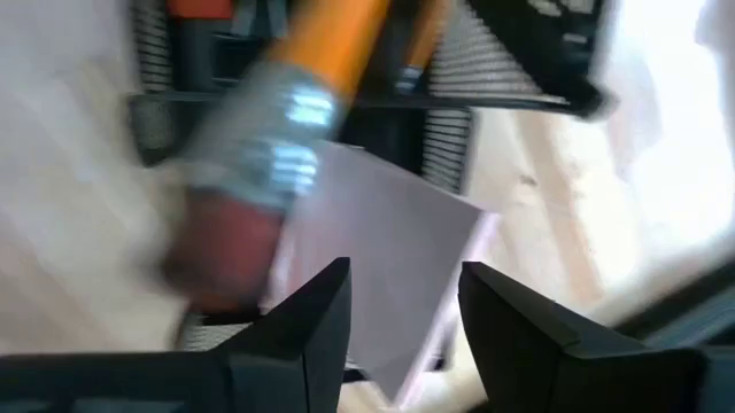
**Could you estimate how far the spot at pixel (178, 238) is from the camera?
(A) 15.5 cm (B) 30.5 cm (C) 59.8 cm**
(A)

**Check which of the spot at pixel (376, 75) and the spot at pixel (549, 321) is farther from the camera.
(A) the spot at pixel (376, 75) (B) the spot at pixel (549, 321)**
(A)

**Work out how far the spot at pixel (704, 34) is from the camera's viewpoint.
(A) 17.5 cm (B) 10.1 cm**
(A)

